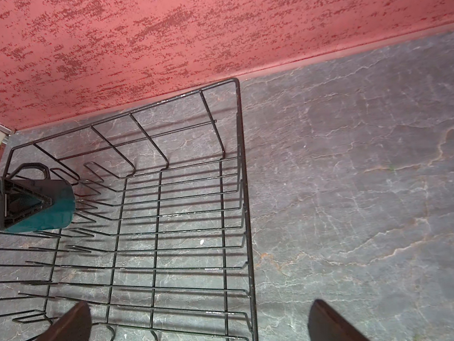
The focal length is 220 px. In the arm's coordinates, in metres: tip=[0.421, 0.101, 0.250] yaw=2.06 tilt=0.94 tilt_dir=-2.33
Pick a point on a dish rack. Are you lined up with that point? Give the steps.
Dish rack: at (150, 255)
Where the gripper would land, going straight down: (269, 299)
Gap right in the picture ≈ -0.185 m
Gap up in the picture ≈ 0.060 m
Picture right, in the arm's axes = (cos(yaw), sin(yaw)) = (cos(2.06), sin(2.06)) = (-0.470, 0.883)
Picture up, in the arm's axes = (-sin(yaw), cos(yaw)) = (-0.883, -0.470)
Move = gap right · picture right + gap up · picture up = -0.185 · (-0.470, 0.883) + 0.060 · (-0.883, -0.470) = (0.034, -0.192) m
Target = tip + move = (0.421, 0.101) + (0.034, -0.192) = (0.455, -0.091) m
Distance to move = √(0.034² + (-0.192)²) = 0.195 m
Lined up (within 0.02 m)? 0.195 ≥ 0.02, so no
